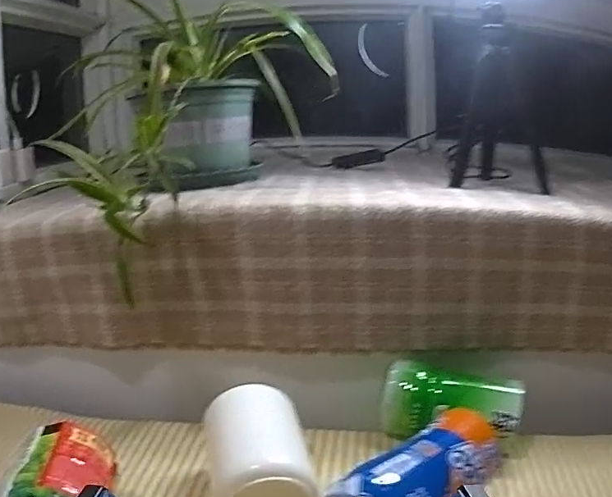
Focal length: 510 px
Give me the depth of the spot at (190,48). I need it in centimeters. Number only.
51.8
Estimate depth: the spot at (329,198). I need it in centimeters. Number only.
42.8
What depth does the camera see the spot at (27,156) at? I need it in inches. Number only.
25.9
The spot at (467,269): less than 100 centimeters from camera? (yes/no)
Yes
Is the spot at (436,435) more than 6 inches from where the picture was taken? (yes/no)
Yes
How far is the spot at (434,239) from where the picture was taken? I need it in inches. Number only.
15.8
